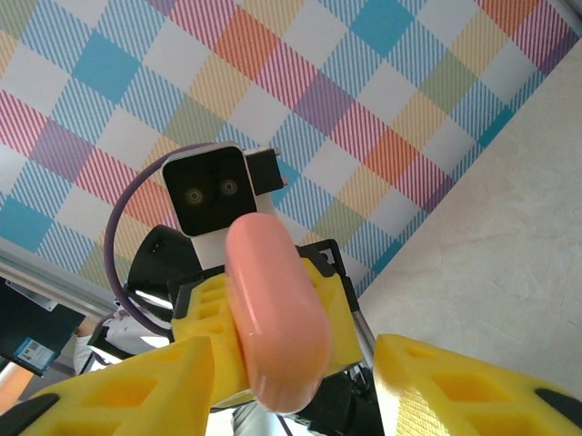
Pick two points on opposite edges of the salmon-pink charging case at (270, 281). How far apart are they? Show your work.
Physical size ≈ 5.4 cm
Endpoints: (253, 213), (303, 407)
Size in the image = √((303 - 253)² + (407 - 213)²) = 200 px
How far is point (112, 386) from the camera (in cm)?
6.9
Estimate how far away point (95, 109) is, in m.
0.63
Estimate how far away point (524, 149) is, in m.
0.59
